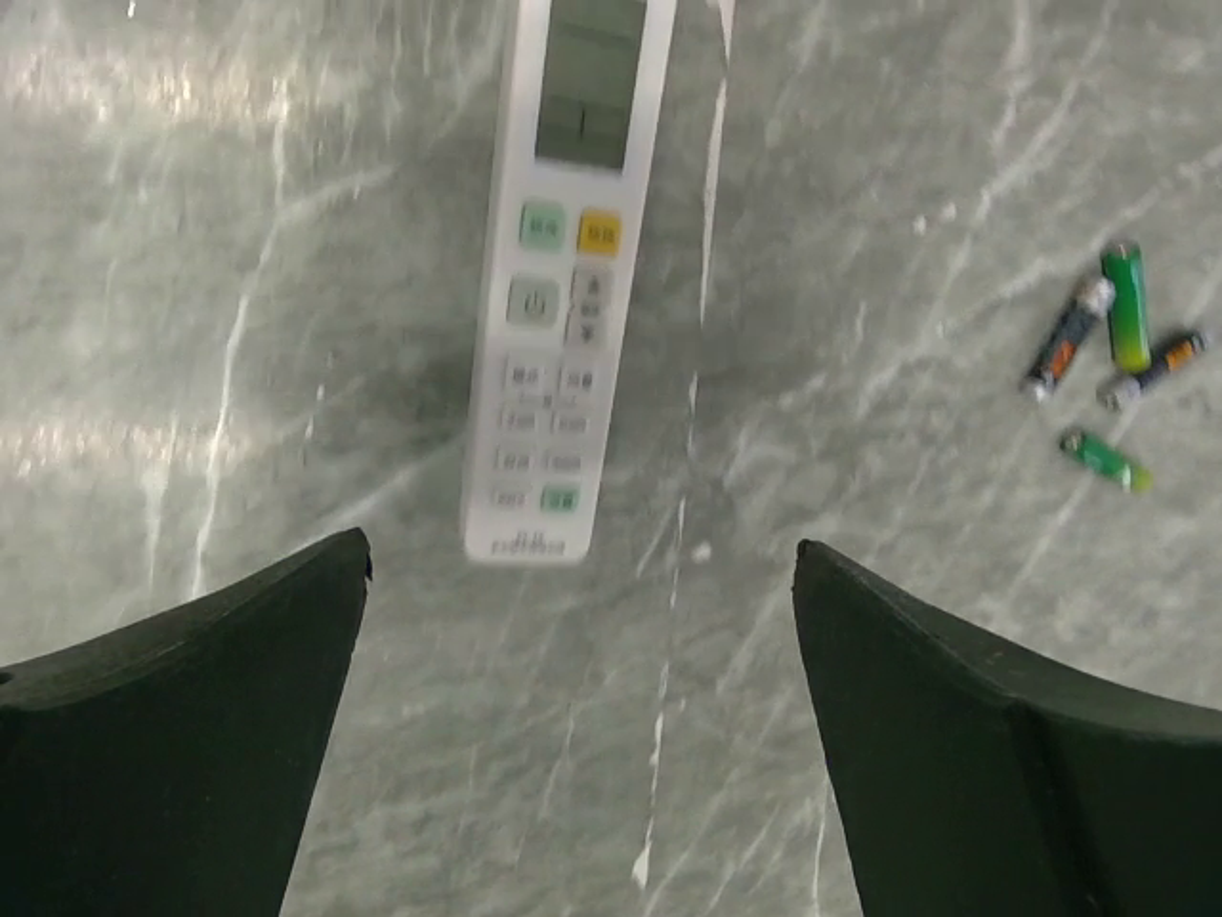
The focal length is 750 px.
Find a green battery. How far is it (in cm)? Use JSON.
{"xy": [1121, 256], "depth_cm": 24.2}
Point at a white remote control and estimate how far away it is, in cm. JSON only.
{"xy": [583, 77], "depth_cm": 17.0}
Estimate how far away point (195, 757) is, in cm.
8.6
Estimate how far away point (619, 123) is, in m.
0.17
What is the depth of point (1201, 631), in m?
0.34
